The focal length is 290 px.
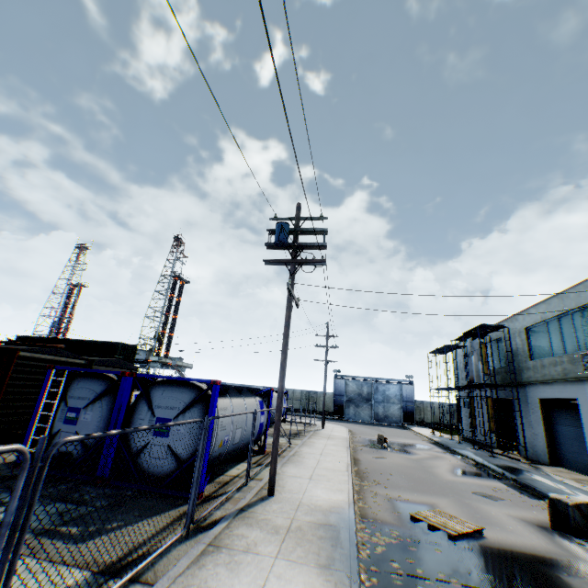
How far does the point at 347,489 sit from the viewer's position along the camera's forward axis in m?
9.75

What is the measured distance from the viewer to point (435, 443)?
2541 cm

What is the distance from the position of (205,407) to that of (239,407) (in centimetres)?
238

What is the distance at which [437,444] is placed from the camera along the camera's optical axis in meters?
24.9

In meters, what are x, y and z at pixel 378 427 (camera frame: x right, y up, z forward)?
(10.25, -16.13, 35.47)

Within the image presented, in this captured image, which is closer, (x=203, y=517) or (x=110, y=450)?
(x=203, y=517)

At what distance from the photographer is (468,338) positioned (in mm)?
26641

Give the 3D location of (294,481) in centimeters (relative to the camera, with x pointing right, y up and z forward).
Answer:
(2, -640, 1002)

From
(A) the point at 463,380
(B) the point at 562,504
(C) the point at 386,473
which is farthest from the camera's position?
(A) the point at 463,380

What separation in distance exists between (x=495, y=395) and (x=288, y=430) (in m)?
18.0

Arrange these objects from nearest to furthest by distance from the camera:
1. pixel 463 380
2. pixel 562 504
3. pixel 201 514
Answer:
pixel 201 514 < pixel 562 504 < pixel 463 380

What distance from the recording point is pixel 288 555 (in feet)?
17.9

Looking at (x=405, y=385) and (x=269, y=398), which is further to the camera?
(x=405, y=385)

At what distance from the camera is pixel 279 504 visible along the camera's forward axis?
25.8 feet

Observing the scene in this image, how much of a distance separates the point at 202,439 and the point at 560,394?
842 inches

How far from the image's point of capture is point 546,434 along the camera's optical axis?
19.0 meters

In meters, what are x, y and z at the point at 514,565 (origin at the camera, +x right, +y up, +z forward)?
(4.69, -5.79, 6.27)

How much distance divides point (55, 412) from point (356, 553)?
942 centimetres

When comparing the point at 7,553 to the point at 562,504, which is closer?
the point at 7,553

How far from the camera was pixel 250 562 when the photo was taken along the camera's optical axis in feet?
16.8

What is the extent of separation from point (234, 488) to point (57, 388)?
674cm

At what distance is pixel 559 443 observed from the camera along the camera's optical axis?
17984 mm

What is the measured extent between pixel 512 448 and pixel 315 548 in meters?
24.6
